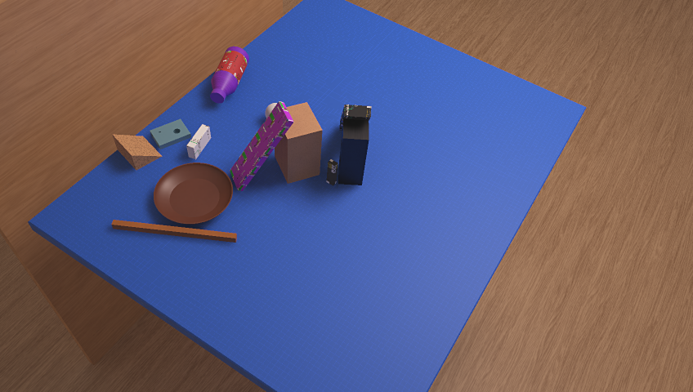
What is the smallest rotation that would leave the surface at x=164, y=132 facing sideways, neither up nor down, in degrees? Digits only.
89
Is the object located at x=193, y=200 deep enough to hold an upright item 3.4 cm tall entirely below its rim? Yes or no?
no
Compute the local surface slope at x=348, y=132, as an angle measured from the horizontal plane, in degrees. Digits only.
0
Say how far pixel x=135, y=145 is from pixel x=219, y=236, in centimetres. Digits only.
26.7
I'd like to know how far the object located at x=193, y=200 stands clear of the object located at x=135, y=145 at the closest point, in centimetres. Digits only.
5.5
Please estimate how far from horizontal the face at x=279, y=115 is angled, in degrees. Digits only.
55
